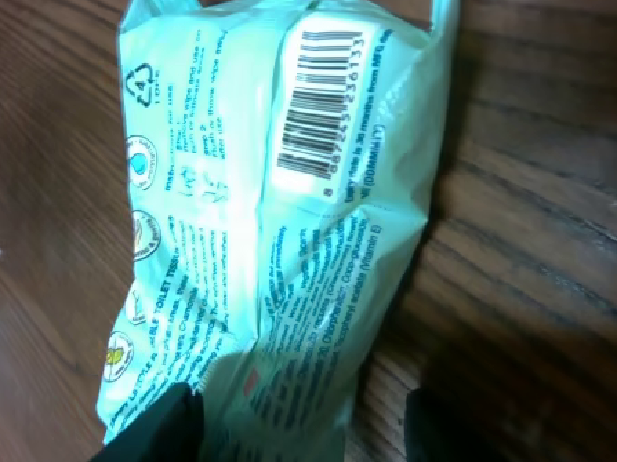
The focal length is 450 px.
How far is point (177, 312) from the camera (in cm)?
9.9
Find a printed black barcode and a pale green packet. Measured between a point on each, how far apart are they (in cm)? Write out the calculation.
Printed black barcode: at (320, 97), depth ~ 7.4 cm
Pale green packet: at (286, 90), depth ~ 7.7 cm
Gap across the image ~ 0.6 cm
Depth gap = 7.7 - 7.4 = 0.3 cm
Total distance = sqrt(gap across the image**2 + depth gap**2) = sqrt(0.6**2 + 0.3**2) = 0.7 cm
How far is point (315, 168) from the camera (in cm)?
7.7
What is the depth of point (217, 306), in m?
0.093
